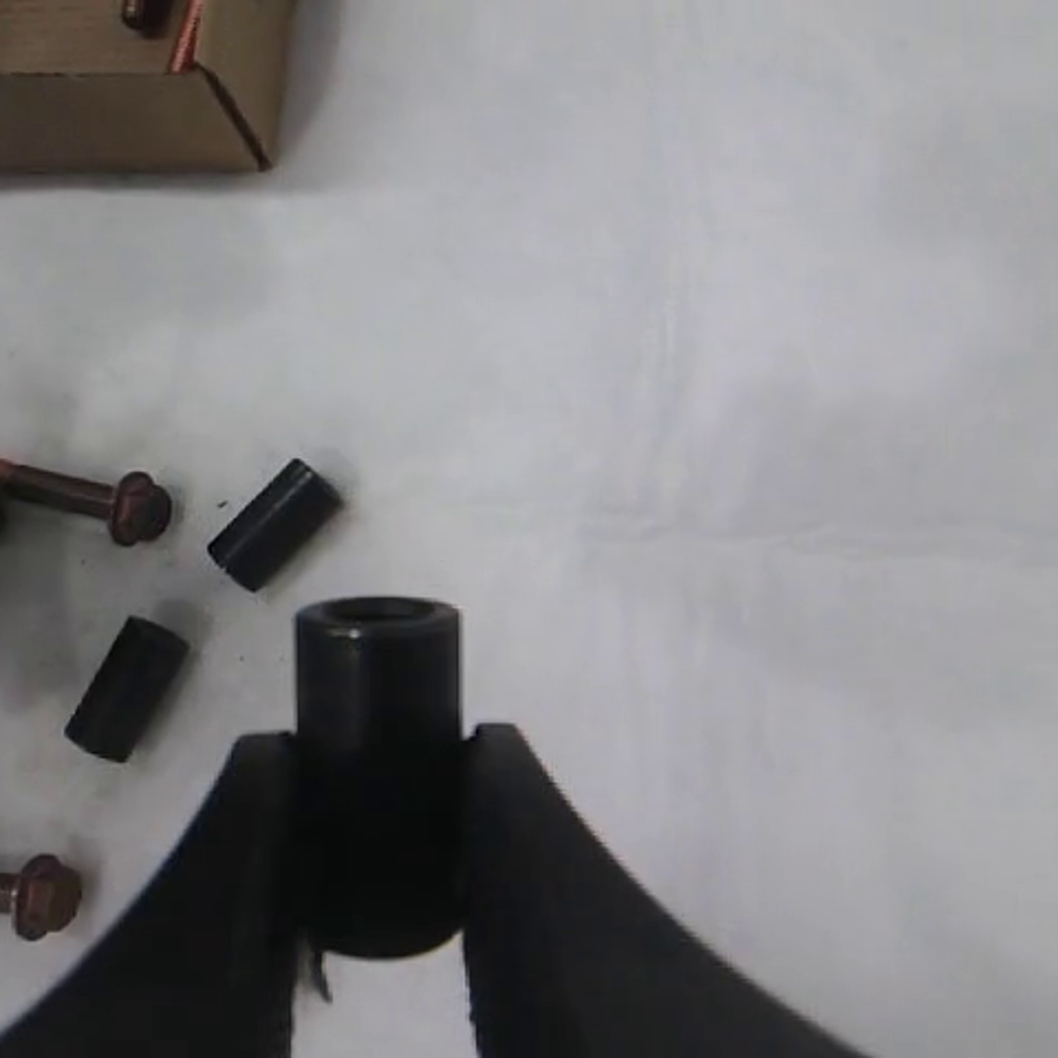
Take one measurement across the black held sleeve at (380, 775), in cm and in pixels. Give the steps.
Actual size ≈ 3.6 cm
Edges: (380, 598), (380, 957)
Size in pixels = 957 − 598 = 359 px
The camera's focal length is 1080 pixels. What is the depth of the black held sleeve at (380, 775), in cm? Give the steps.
Distance from the camera = focal length × actual size / size in pixels = 1080 × 3.6 / 359 = 10.8 cm
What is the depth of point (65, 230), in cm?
30.7
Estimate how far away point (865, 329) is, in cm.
25.7
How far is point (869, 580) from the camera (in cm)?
24.4
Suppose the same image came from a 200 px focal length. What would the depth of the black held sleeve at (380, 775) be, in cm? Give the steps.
Distance from the camera = focal length × actual size / size in pixels = 200 × 3.6 / 359 = 2.0 cm
